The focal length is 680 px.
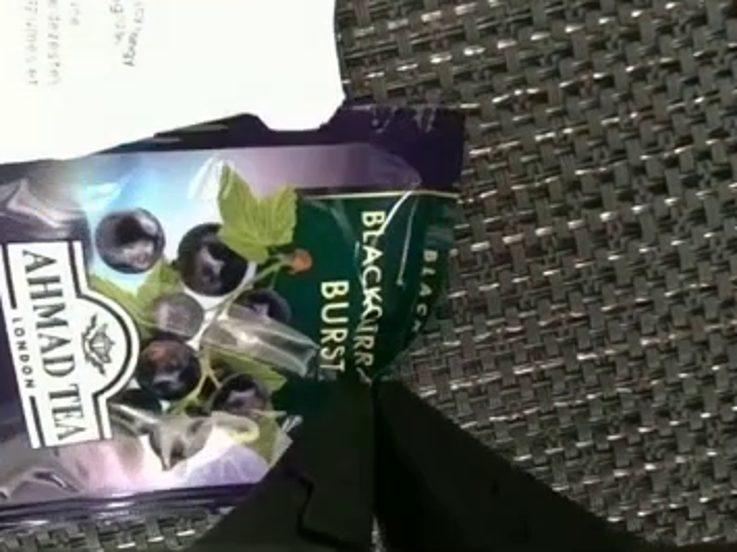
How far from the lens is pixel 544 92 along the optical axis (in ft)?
0.452

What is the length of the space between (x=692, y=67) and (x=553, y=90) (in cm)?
2.7

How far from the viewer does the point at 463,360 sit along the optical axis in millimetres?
143

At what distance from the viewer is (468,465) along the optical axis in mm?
78

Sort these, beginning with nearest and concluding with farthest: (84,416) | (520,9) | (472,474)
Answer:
(472,474) < (84,416) < (520,9)

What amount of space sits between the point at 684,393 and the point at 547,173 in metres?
0.055

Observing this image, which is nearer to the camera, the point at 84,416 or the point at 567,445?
the point at 84,416

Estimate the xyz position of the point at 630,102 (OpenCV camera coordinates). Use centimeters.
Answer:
(5.2, -3.4, 13.9)

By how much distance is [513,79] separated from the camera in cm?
13.7

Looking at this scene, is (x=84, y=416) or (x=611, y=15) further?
(x=611, y=15)

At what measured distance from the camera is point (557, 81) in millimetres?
137

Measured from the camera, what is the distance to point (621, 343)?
0.477ft

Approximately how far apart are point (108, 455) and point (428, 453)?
6.0 centimetres

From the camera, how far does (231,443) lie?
0.364 ft

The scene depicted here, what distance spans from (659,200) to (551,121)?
0.089 ft

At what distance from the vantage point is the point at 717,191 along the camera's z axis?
0.463ft

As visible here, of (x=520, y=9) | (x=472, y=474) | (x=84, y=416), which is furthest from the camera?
(x=520, y=9)

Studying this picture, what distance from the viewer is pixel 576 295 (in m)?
0.144

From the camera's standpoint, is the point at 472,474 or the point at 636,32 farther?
the point at 636,32

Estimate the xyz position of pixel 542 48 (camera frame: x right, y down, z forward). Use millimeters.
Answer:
(34, -45, 136)

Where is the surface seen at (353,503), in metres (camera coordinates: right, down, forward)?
(-0.002, 0.023, 0.067)

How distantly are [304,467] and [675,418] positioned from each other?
103 millimetres
